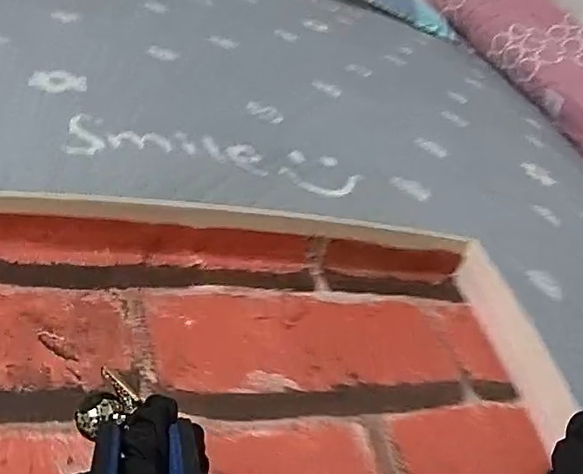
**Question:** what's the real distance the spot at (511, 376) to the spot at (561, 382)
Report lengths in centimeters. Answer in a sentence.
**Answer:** The real-world distance between the spot at (511, 376) and the spot at (561, 382) is approximately 4.0 centimeters.

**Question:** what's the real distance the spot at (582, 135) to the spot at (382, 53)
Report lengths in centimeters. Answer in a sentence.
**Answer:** The real-world distance between the spot at (582, 135) and the spot at (382, 53) is approximately 41.6 centimeters.

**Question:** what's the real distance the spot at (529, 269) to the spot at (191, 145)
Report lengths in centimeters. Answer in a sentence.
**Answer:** The real-world distance between the spot at (529, 269) and the spot at (191, 145) is approximately 30.7 centimeters.

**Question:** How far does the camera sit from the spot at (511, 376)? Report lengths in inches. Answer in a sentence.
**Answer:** The distance from the camera to the spot at (511, 376) is 12.6 inches.

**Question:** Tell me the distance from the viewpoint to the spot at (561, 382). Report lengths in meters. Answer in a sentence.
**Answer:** From the viewpoint of this photo, the spot at (561, 382) is 0.286 meters away.

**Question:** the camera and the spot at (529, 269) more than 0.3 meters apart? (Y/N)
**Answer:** Y

